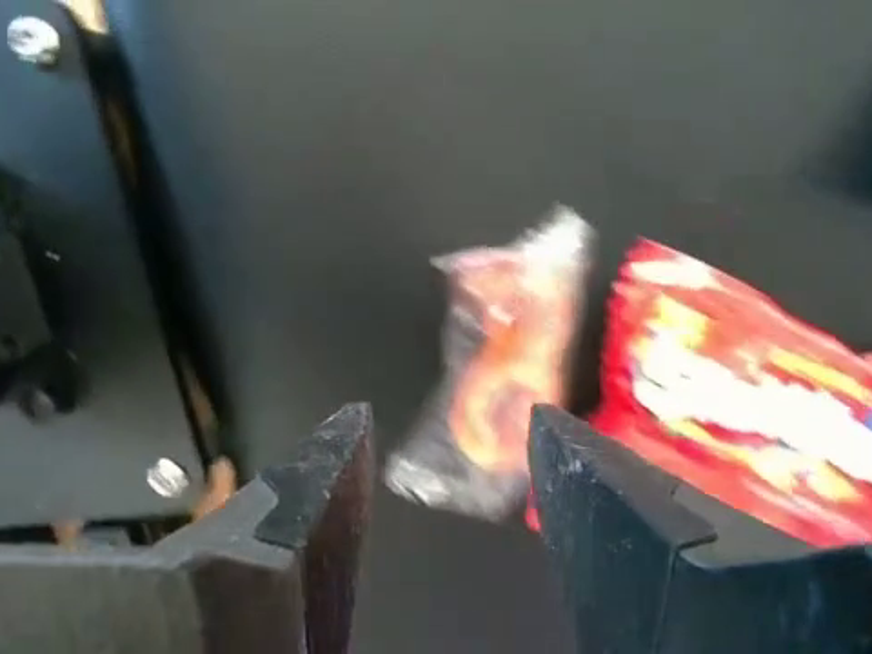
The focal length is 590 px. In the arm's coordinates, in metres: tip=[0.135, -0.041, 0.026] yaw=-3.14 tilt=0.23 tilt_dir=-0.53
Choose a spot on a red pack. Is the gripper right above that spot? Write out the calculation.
Red pack: pixel (805, 429)
Spot straight below the gripper: (472, 387)
Offset right in the image: about 0.073 m
Offset up in the image: about -0.007 m
Image right, in the arm's axes = (cos(yaw), sin(yaw)) = (cos(-3.14), sin(-3.14)) = (-1.000, -0.002)
Image up, in the arm's axes = (-sin(yaw), cos(yaw)) = (0.002, -1.000)
Move = offset right * image right + offset up * image up = 0.073 * (-1.000, -0.002) + (-0.007) * (0.002, -1.000) = (-0.073, 0.007) m
New position = tip + move = (0.135, -0.041) + (-0.073, 0.007) = (0.062, -0.034) m
Length of the move = sqrt((-0.073)^2 + 0.007^2) = 0.073 m
Lined up (within 0.02 m)? 0.073 >= 0.02, so no
